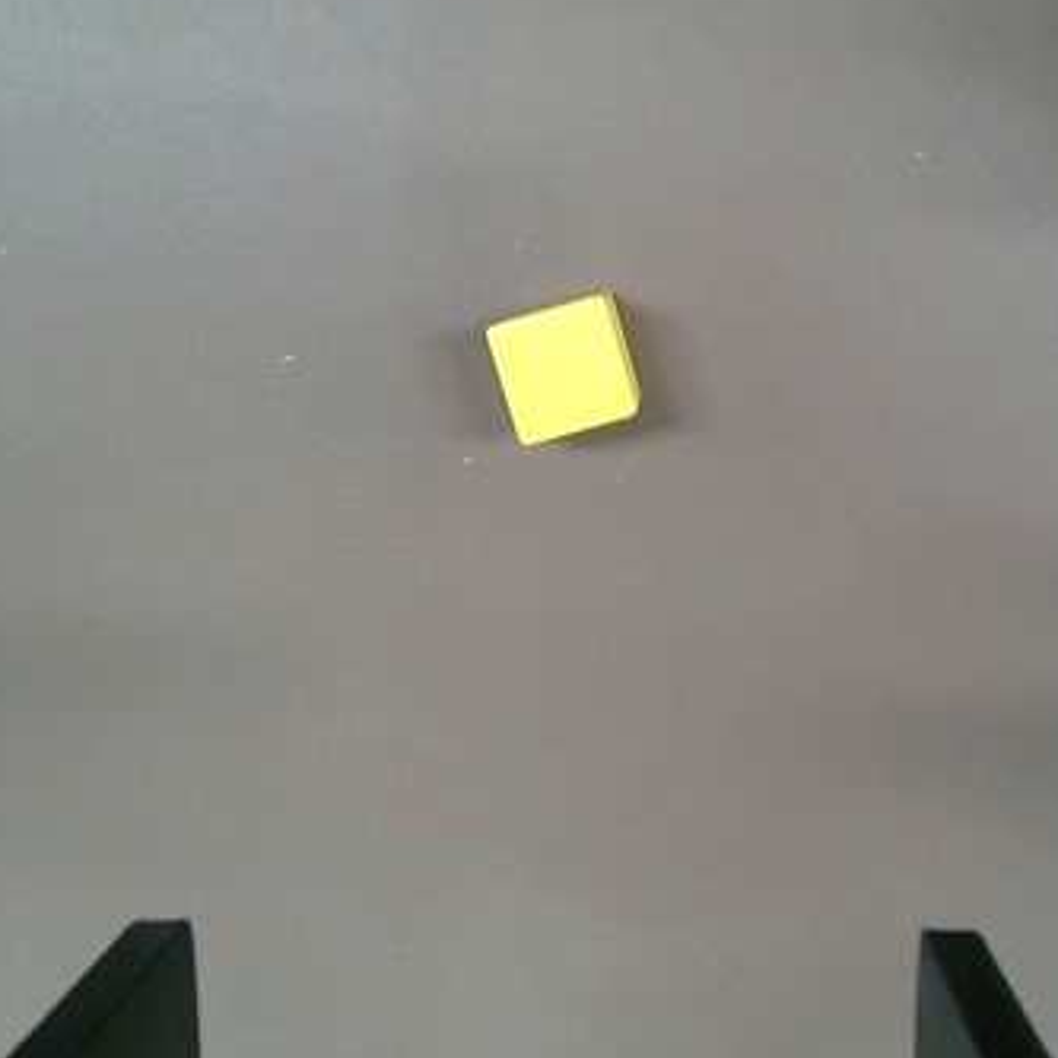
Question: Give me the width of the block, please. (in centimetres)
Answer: 5.4 cm.

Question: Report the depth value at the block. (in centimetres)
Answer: 48.8 cm.

